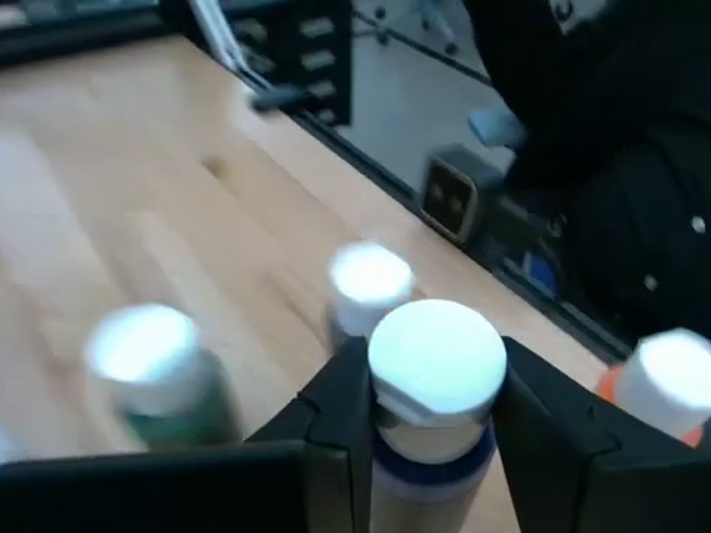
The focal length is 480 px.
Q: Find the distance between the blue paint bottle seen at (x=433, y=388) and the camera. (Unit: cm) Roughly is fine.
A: 9 cm.
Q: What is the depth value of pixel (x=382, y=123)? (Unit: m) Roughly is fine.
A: 2.02 m.
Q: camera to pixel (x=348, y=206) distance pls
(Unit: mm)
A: 344 mm.
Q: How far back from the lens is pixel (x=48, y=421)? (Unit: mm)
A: 232 mm.
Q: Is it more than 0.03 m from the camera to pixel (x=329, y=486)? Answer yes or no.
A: Yes.
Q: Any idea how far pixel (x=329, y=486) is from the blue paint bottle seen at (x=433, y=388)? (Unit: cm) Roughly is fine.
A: 5 cm.
